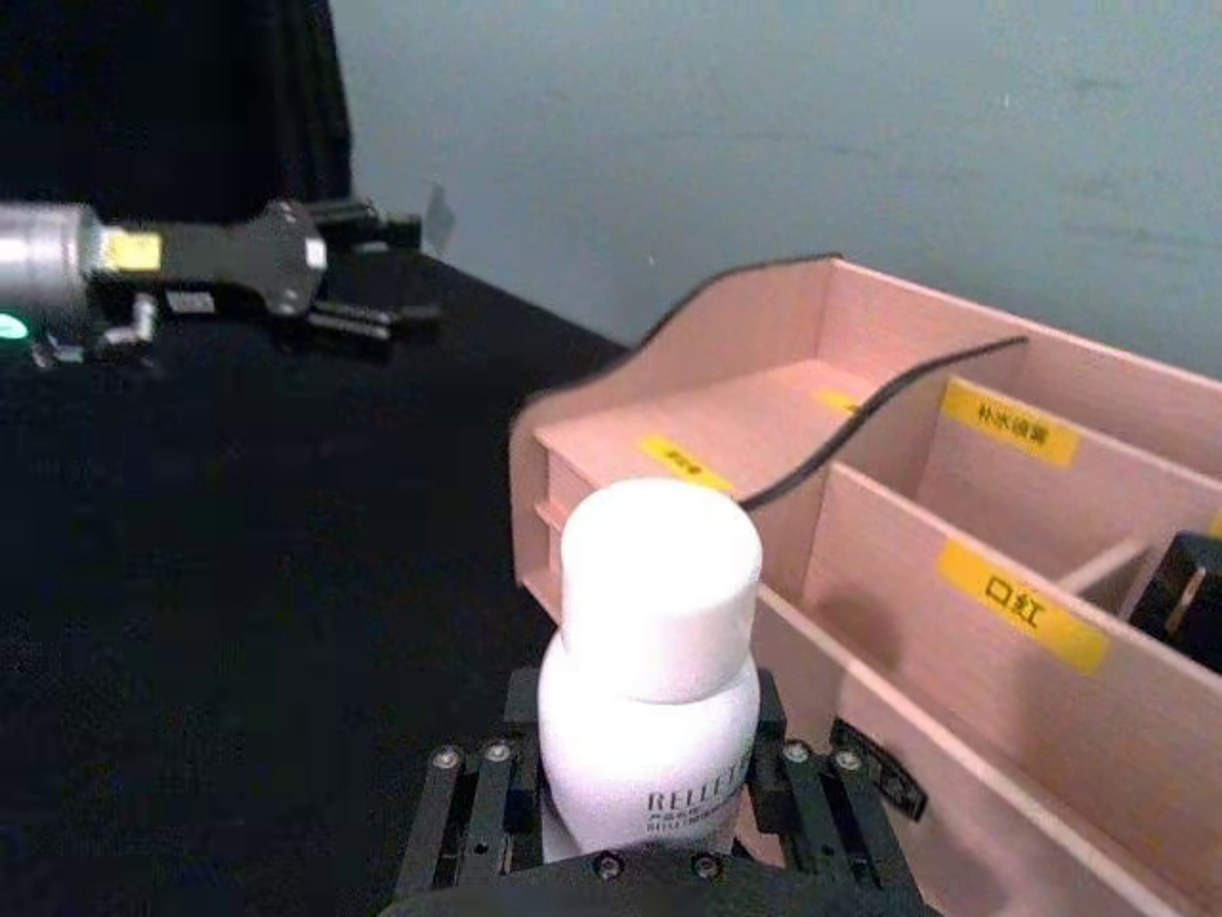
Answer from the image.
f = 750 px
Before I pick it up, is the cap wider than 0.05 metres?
Nope

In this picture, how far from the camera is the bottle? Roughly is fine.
Roughly 0.12 metres

